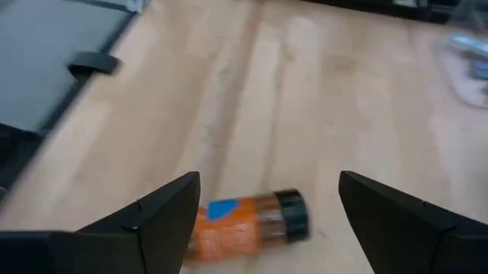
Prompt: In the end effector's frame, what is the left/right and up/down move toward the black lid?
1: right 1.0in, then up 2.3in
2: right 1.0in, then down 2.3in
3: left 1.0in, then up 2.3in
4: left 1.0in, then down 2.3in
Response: 2

